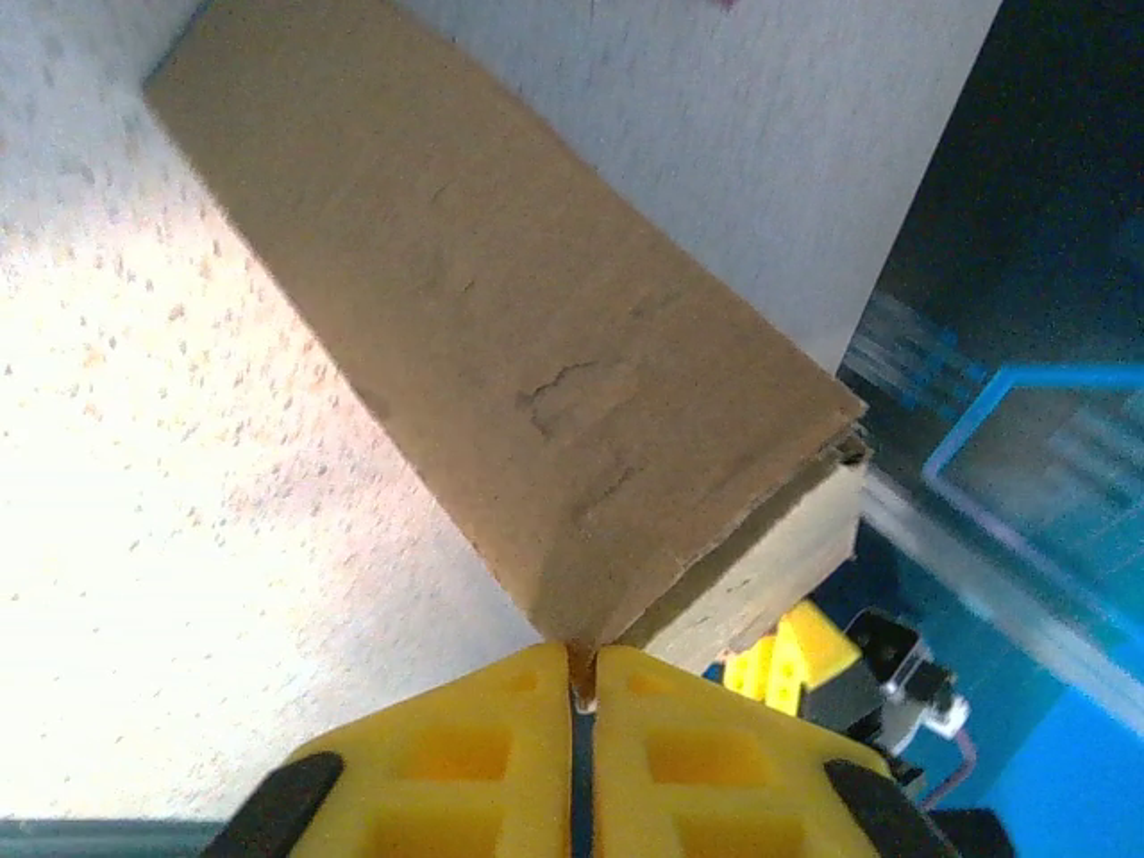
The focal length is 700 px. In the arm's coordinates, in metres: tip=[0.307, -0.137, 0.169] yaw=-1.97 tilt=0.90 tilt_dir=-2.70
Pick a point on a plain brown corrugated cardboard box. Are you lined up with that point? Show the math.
Plain brown corrugated cardboard box: pixel (597, 410)
Going straight down, the gripper lands at: (507, 601)
Gap right in the picture ≈ 0.024 m
Gap up in the picture ≈ 0.015 m
Picture right, in the arm's axes = (cos(yaw), sin(yaw)) = (cos(-1.97), sin(-1.97)) = (-0.389, -0.921)
Picture up, in the arm's axes = (-sin(yaw), cos(yaw)) = (0.921, -0.389)
Move = gap right × picture right + gap up × picture up = 0.024 × (-0.389, -0.921) + 0.015 × (0.921, -0.389) = (0.004, -0.028) m
New position = tip + move = (0.307, -0.137) + (0.004, -0.028) = (0.311, -0.165) m
Distance to move = √(0.004² + (-0.028)²) = 0.028 m
Lined up (within 0.02 m)? 0.028 ≥ 0.02, so no
